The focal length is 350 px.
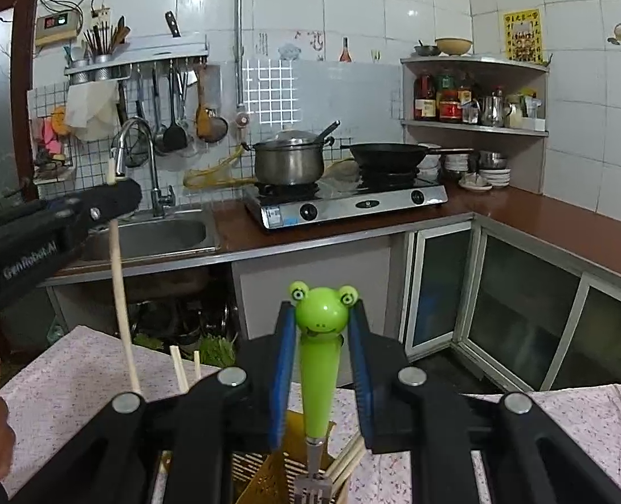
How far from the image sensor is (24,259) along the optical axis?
3.18 inches

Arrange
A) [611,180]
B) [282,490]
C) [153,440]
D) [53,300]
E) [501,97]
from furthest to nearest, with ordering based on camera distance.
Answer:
1. [501,97]
2. [611,180]
3. [53,300]
4. [282,490]
5. [153,440]

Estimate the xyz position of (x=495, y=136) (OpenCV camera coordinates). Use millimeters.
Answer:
(1016, -616, 1654)

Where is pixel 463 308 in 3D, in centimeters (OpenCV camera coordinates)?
(66.1, 25.6, 141.4)

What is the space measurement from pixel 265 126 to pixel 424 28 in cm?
103.2

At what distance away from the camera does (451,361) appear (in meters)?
1.521

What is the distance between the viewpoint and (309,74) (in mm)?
1420

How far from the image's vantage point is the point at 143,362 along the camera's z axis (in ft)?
1.781

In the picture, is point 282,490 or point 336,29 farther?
point 336,29

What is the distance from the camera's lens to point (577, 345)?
0.879 meters

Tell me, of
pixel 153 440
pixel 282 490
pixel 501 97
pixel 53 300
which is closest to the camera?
pixel 153 440

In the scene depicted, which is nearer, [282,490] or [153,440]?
[153,440]

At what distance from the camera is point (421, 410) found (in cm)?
7.1

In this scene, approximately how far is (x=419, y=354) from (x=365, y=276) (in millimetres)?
499

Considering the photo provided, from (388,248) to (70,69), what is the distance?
4.609ft

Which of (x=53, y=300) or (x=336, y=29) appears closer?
(x=53, y=300)

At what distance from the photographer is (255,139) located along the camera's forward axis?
1.436m

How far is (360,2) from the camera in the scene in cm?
136.1

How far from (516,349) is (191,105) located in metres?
1.632

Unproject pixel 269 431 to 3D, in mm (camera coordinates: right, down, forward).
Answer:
(-9, 40, 71)

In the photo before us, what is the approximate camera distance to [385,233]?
3.723 feet

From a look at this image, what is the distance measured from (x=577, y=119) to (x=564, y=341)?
3.319ft

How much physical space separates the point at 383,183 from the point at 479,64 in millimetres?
787
